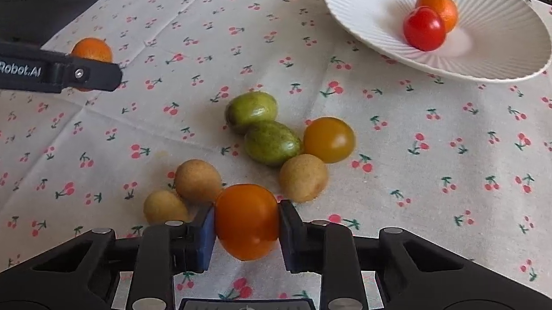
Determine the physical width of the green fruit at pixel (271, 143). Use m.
about 0.034m
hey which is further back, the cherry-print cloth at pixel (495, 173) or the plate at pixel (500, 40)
the plate
